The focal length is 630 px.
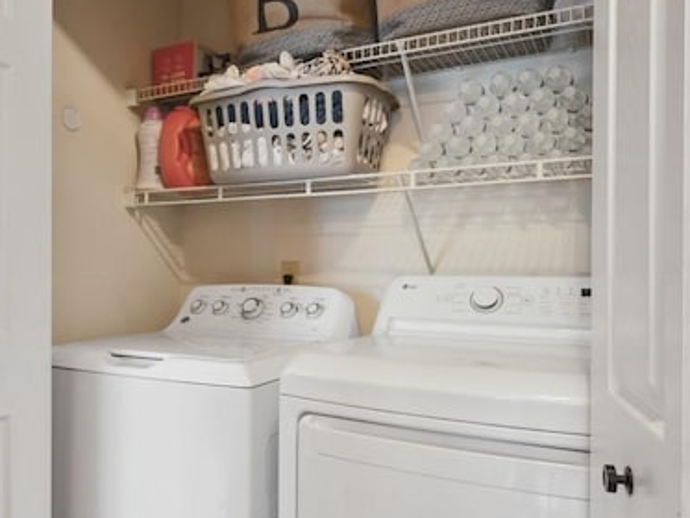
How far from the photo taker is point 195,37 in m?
2.53

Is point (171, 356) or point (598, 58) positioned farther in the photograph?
point (171, 356)

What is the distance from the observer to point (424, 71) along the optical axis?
6.76 ft

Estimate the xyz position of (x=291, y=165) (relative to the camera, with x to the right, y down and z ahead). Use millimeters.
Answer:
(-162, -274, 1871)

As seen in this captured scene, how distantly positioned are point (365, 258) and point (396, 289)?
30cm

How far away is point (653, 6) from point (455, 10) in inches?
39.2

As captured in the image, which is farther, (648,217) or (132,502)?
(132,502)

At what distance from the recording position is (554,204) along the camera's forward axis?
195cm

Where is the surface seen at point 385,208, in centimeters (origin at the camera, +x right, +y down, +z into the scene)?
(13, -17, 216)

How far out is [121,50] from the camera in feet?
7.33

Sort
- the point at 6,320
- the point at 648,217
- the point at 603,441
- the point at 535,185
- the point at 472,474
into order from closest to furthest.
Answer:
the point at 648,217
the point at 603,441
the point at 472,474
the point at 6,320
the point at 535,185

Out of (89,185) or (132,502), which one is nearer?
(132,502)

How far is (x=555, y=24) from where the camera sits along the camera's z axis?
1.65 metres

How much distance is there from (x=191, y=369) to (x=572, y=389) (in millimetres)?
833

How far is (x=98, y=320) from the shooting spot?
6.86ft

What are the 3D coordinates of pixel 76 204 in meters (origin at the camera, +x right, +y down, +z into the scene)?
(-0.89, -0.18, 2.02)

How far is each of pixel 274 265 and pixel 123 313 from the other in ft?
1.89

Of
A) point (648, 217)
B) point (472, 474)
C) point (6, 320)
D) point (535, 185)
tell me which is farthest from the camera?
point (535, 185)

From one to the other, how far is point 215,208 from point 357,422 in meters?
1.33

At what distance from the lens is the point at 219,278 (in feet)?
7.96

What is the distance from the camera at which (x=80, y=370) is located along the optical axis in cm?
166

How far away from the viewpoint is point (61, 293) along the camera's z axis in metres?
1.95

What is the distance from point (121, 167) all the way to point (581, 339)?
1.58 m
